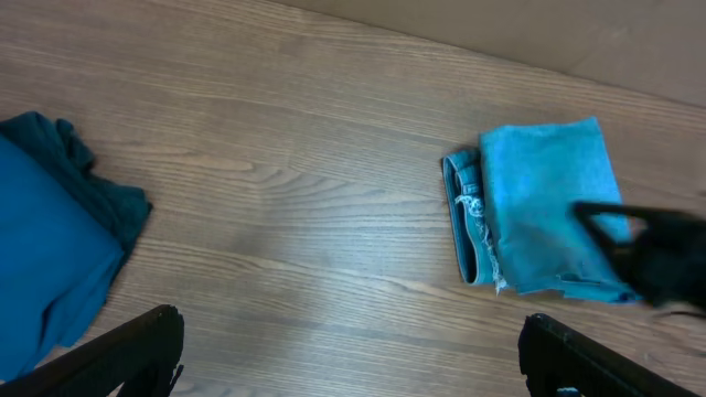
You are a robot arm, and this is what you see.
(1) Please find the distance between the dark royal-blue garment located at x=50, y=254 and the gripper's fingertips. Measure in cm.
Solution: The gap between the jaw tips and the dark royal-blue garment located at x=50, y=254 is about 37.6 cm.
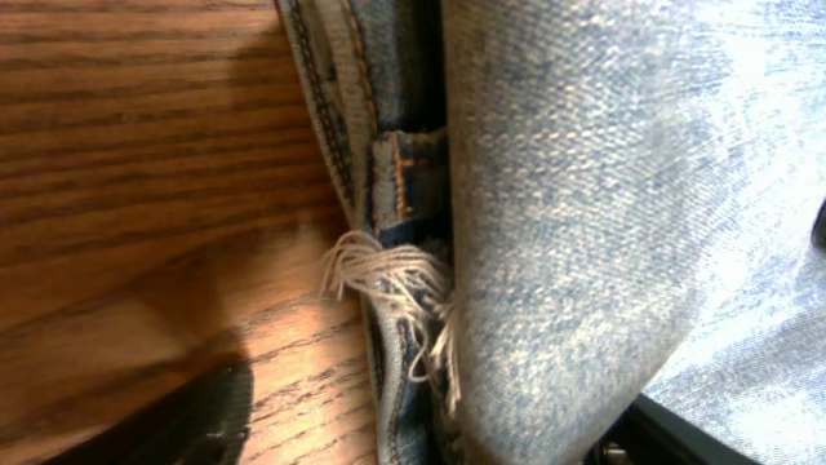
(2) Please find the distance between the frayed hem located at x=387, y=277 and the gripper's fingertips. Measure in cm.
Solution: The gap between the jaw tips and the frayed hem located at x=387, y=277 is about 3.3 cm.
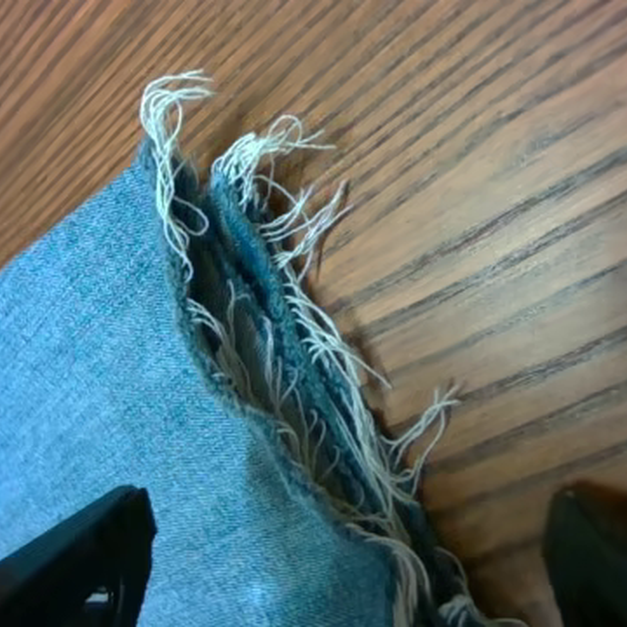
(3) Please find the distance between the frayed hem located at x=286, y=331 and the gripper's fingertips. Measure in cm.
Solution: The gap between the jaw tips and the frayed hem located at x=286, y=331 is about 4.0 cm.
